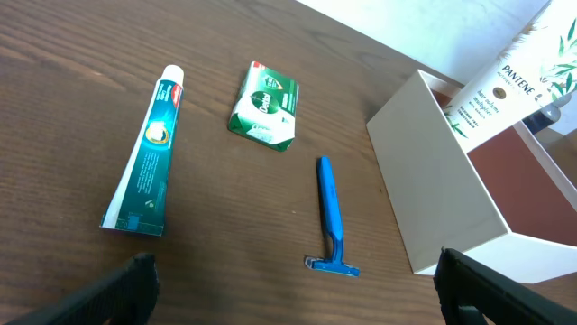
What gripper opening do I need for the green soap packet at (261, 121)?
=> 2.1 in.
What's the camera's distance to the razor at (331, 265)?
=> 8.6 in.
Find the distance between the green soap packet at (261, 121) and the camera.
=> 10.0 in.
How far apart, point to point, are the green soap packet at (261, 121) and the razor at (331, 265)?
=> 5.1 in.
